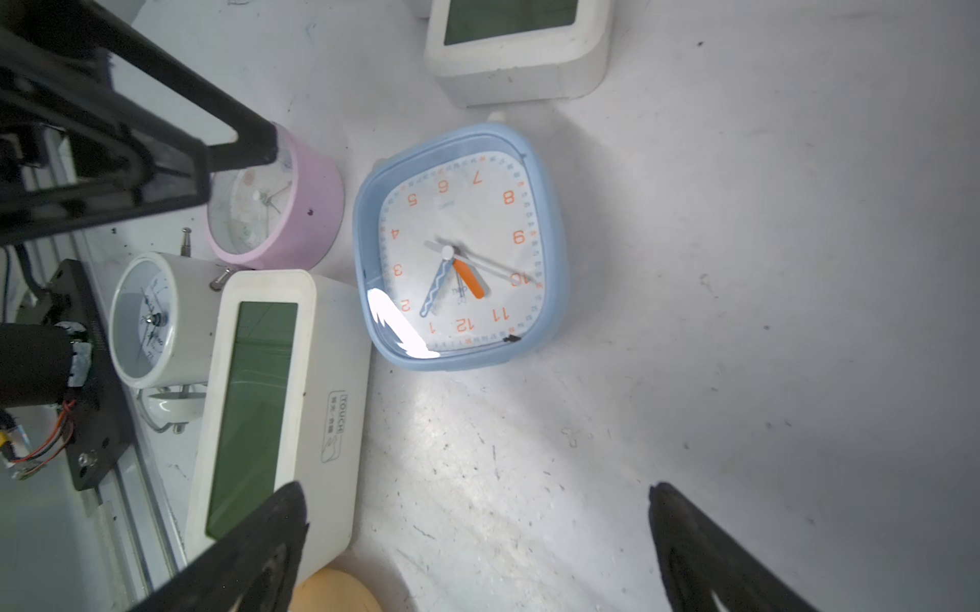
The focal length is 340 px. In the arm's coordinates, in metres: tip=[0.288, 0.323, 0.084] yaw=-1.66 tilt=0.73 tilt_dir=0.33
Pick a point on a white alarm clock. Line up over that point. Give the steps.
White alarm clock: pixel (505, 52)
Going straight down, the gripper lands at: (530, 451)
Gap right in the image ≈ -0.002 m
Gap up in the image ≈ 0.171 m
Image right, in the arm's axes = (cos(yaw), sin(yaw)) = (cos(-1.66), sin(-1.66)) = (-0.089, -0.996)
Image up, in the arm's axes = (-sin(yaw), cos(yaw)) = (0.996, -0.089)
Move = gap right × image right + gap up × image up = -0.002 × (-0.089, -0.996) + 0.171 × (0.996, -0.089) = (0.170, -0.013) m
Goal = tip + move = (0.288, 0.323) + (0.170, -0.013) = (0.458, 0.310) m
Distance to move = √(0.170² + (-0.013)²) = 0.170 m
Lined up to begin with (within 0.02 m)? 0.170 ≥ 0.02, so no
